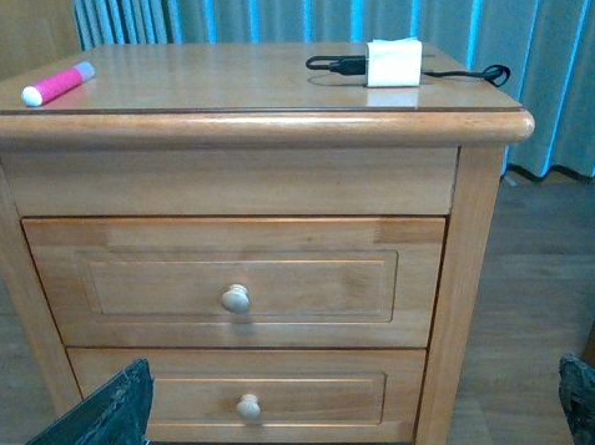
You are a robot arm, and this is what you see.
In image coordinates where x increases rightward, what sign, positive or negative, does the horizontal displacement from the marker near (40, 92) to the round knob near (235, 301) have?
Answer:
positive
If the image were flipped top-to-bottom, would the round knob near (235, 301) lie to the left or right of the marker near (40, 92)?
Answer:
right
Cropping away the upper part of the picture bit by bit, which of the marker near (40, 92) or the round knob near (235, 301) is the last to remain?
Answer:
the round knob
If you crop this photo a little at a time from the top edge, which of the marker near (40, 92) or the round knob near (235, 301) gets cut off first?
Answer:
the marker
